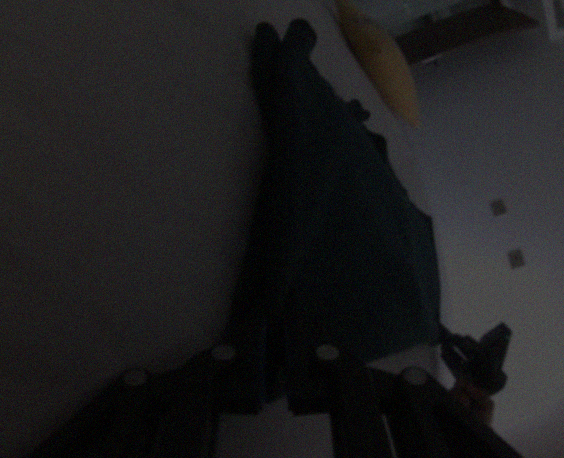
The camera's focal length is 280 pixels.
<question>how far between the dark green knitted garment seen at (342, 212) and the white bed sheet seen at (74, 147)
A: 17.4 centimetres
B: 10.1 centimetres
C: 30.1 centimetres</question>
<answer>A</answer>
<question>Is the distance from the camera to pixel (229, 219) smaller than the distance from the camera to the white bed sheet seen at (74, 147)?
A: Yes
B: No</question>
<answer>B</answer>
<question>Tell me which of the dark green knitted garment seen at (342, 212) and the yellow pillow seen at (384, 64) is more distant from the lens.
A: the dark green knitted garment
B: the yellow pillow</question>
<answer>B</answer>
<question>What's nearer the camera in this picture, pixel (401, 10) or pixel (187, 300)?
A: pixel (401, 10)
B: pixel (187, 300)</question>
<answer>B</answer>
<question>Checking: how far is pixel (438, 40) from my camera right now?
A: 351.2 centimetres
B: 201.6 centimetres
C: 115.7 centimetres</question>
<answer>B</answer>
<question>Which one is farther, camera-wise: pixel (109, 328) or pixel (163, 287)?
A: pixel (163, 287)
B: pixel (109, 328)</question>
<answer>A</answer>
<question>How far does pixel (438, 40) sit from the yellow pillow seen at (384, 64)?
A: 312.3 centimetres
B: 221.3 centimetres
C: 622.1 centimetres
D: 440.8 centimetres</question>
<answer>B</answer>
